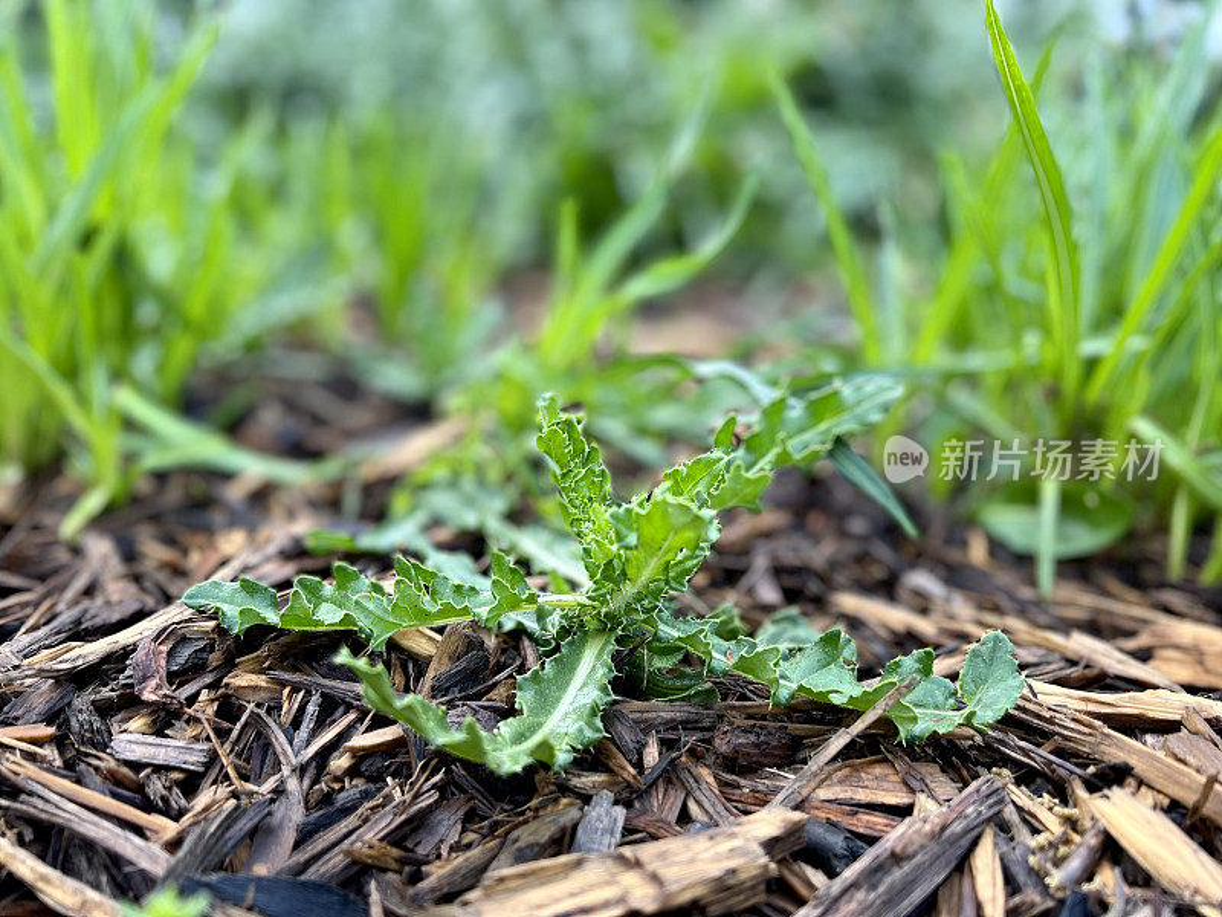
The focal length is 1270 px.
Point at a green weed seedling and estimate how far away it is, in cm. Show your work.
Pixel: (630, 604)
Endpoints: (190, 604), (1002, 635)
Apparent span = √((1002 − 190)² + (635 − 604)²) = 813 px
Real span ≈ 15.0 cm
Depth = focal length × real span ÷ apparent span = 1270 × 15.0 ÷ 813 = 23.4 cm
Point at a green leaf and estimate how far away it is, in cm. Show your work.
Pixel: (368, 599)
Endpoints: (188, 605), (536, 596)
Apparent span = √((536 − 188)² + (605 − 596)²) = 348 px
Real span ≈ 6.4 cm
Depth = focal length × real span ÷ apparent span = 1270 × 6.4 ÷ 348 = 23.4 cm
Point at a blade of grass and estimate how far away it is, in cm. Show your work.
Pixel: (834, 222)
Endpoints: (773, 72), (880, 356)
Apparent span = √((880 − 773)² + (356 − 72)²) = 303 px
Real span ≈ 7.4 cm
Depth = focal length × real span ÷ apparent span = 1270 × 7.4 ÷ 303 = 31.0 cm
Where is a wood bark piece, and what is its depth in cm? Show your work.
Pixel: (834, 749)
Endpoints: (769, 807), (915, 676)
Apparent span = √((915 − 769)² + (807 − 676)²) = 196 px
Real span ≈ 3.6 cm
Depth = focal length × real span ÷ apparent span = 1270 × 3.6 ÷ 196 = 23.3 cm
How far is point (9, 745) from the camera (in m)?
0.224
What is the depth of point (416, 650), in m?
0.248
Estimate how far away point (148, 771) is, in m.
0.225
